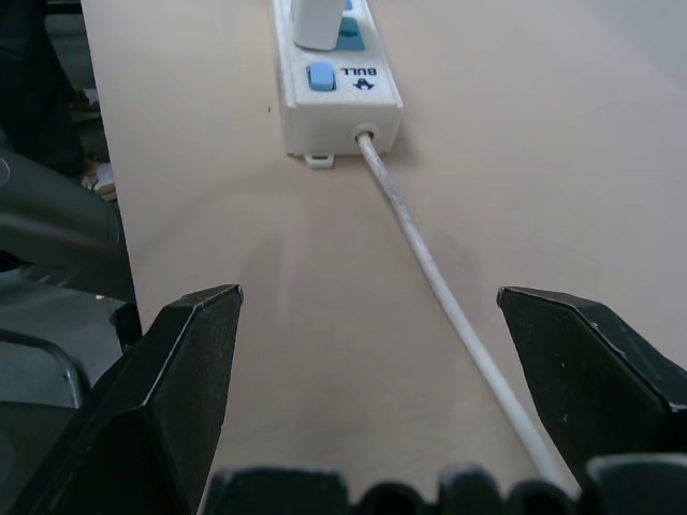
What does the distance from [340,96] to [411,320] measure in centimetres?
11.3

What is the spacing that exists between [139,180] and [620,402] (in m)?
0.223

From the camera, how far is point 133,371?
0.061 metres

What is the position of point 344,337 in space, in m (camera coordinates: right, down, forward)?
(0.003, 0.035, 0.187)

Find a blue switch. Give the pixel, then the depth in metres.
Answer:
[320,75], 0.206 metres

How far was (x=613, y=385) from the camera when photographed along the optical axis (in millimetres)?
65

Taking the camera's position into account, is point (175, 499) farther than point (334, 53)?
No

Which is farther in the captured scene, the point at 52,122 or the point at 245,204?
the point at 52,122

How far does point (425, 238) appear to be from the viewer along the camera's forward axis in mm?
225

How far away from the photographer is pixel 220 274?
0.644 feet

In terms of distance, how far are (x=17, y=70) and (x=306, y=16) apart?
88.0 cm

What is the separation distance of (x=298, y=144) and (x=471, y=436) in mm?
158

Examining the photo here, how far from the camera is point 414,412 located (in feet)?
0.567

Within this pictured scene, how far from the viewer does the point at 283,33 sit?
0.754ft

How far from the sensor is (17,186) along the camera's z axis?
35.8 cm

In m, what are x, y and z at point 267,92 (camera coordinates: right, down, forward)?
(-0.045, -0.106, 0.272)

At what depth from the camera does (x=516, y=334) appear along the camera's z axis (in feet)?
0.319
